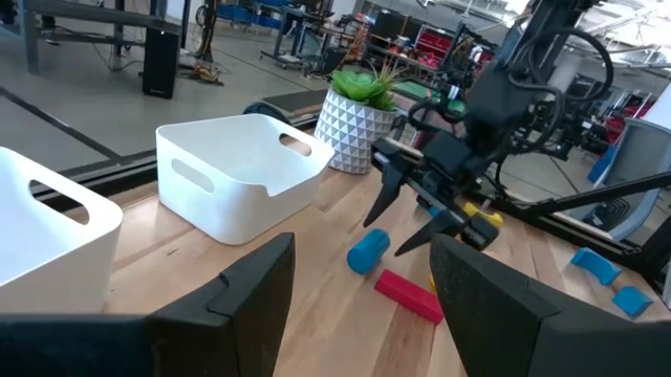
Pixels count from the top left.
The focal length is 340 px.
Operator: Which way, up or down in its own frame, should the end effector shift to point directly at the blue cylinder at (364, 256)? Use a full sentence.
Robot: In the gripper's own frame, the vertical direction toward the blue cylinder at (364, 256) is down.
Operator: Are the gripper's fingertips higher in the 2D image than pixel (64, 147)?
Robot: No.
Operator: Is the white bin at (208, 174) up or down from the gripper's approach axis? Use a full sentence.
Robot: In the gripper's own frame, the vertical direction toward the white bin at (208, 174) is down.
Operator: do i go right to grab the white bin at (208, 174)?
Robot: no
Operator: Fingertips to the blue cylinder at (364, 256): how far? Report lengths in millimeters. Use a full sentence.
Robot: Measured from the fingertips, the blue cylinder at (364, 256) is 273 millimeters away.
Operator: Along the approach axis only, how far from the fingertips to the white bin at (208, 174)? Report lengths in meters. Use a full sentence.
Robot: The forward distance from the fingertips along the tool axis to the white bin at (208, 174) is 0.217 meters.
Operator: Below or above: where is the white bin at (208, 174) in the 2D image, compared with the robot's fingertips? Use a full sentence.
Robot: In the 2D image, the white bin at (208, 174) is above the robot's fingertips.
